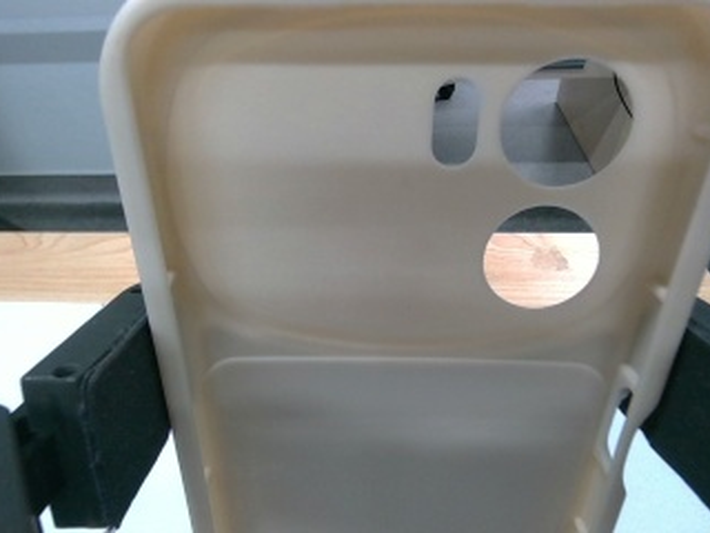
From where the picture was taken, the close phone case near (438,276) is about seven centimetres away.
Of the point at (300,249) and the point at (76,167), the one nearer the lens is the point at (300,249).
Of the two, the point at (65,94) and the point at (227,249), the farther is the point at (65,94).
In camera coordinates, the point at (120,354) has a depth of six centimetres.
